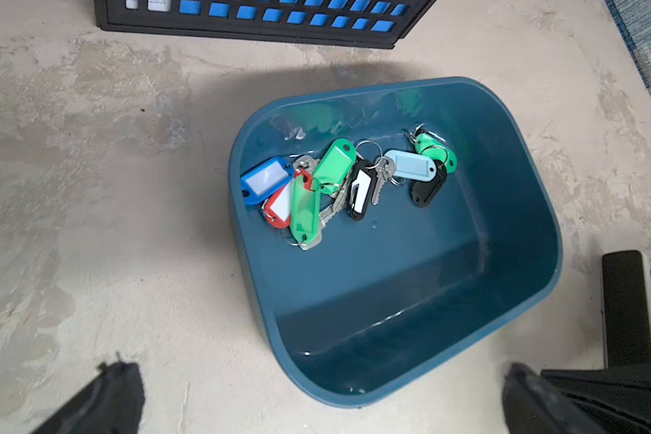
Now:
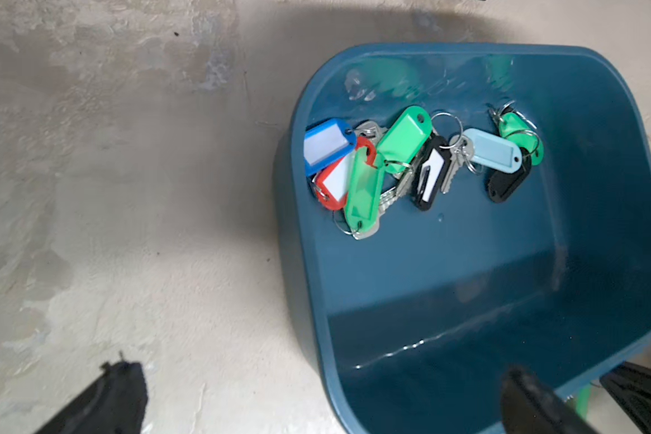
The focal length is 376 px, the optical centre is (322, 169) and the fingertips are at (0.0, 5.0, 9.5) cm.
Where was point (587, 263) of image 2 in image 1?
[503, 247]
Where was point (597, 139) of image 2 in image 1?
[493, 146]
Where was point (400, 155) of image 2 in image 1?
[332, 178]
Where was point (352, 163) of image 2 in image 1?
[293, 189]
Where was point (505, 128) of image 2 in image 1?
[420, 145]
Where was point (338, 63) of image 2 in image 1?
[261, 115]
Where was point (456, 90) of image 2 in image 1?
[373, 121]
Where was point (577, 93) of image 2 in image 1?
[469, 111]
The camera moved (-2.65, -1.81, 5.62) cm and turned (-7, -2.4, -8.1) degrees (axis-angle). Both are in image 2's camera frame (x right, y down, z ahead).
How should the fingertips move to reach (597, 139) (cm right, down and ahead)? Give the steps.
Same point in image 1: (493, 146)
Lens distortion: small
Corrected for the turn = (493, 146) rotated by (7, 2.4, 8.1) degrees = (519, 125)
Disparity in x = 519 - 597 = -78 px
Pixels from centre = 519 - 322 = 197 px
Depth = (focal length * move right - pixels from centre * move ahead) / disparity = (376 * (-2.65) - 197 * 5.62) / (-78) = (-996.4 - 1107.14) / (-78) = -2103.54 / (-78) = 27.0 cm
Right of the camera: about 19.8 cm
Down from the camera: about -2.0 cm
From the fingertips = (right, down, depth) - fingertips = (19.8, -2.0, 27.0) - (0.0, 5.0, 9.5) = (19.8, -7.0, 17.5) cm
Would the fingertips close on that exact spot? no
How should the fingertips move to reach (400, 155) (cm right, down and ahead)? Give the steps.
Same point in image 1: (332, 178)
Lens distortion: small
Corrected for the turn = (332, 178) rotated by (7, 2.4, 8.1) degrees = (350, 135)
Disparity in x = 350 - 400 = -50 px
Pixels from centre = 350 - 322 = 28 px
Depth = (focal length * move right - pixels from centre * move ahead) / disparity = (376 * (-2.65) - 28 * 5.62) / (-50) = (-996.4 - 157.36) / (-50) = -1153.76 / (-50) = 23.1 cm
Right of the camera = (x - centre x) * depth / focal length = (400 - 322) * 23.1 / 376 = 4.8 cm
Down from the camera = (y - centre y) * depth / focal length = (155 - 169) * 23.1 / 376 = -0.9 cm
From the fingertips = (right, down, depth) - fingertips = (4.8, -0.9, 23.1) - (0.0, 5.0, 9.5) = (4.8, -5.9, 13.6) cm
Would the fingertips close on that exact spot? no
